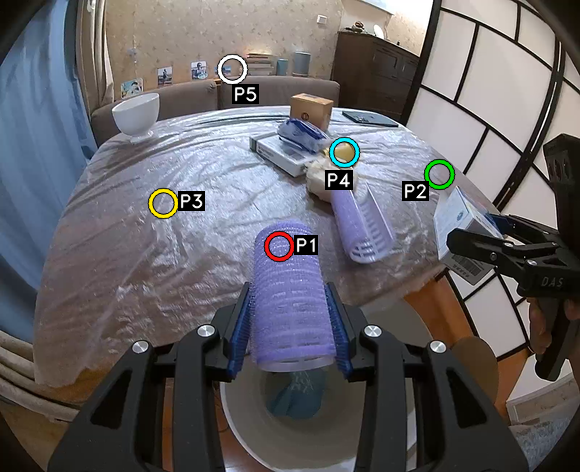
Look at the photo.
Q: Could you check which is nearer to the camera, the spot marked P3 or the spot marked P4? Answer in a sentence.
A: The spot marked P3 sits closer.
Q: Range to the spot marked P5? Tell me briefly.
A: Roughly 124.5 cm.
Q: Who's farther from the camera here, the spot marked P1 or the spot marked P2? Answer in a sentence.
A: The spot marked P2 is the more distant one.
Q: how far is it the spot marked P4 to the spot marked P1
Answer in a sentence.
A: That's roughly 15.7 cm.
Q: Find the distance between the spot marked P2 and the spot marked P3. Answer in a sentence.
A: I'd say 38.1 cm.
